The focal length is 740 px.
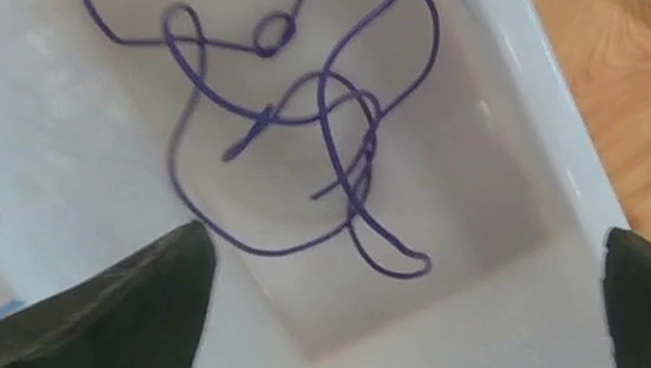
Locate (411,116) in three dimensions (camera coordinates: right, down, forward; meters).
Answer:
(0.029, -0.022, 0.242)

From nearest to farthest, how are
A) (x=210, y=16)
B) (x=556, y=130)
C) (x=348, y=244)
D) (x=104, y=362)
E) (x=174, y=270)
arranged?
(x=104, y=362) < (x=174, y=270) < (x=556, y=130) < (x=210, y=16) < (x=348, y=244)

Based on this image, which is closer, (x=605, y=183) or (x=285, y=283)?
(x=605, y=183)

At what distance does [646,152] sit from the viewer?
24.8cm

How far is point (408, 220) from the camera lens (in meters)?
0.253

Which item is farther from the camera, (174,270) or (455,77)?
(455,77)

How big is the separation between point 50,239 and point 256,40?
93 millimetres

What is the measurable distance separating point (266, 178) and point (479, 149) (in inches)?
2.84

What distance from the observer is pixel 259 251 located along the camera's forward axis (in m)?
0.255

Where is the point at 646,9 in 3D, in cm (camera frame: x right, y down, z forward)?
(10.6, -5.8, 23.1)

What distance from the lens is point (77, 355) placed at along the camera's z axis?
0.093m

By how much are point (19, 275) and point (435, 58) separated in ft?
0.443

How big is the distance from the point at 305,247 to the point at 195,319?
114mm

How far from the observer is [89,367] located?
0.316ft

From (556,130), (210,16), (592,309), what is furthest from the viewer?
(210,16)

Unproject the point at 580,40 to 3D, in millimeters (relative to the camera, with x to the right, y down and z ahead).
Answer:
(84, -48, 234)

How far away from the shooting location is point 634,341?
0.409 ft

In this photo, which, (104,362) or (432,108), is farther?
(432,108)

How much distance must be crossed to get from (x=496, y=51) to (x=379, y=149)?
87 millimetres

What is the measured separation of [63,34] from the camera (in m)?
0.203

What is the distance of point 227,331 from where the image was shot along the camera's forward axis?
218mm

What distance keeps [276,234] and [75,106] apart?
82 mm

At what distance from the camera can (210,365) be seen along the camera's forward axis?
7.64 inches
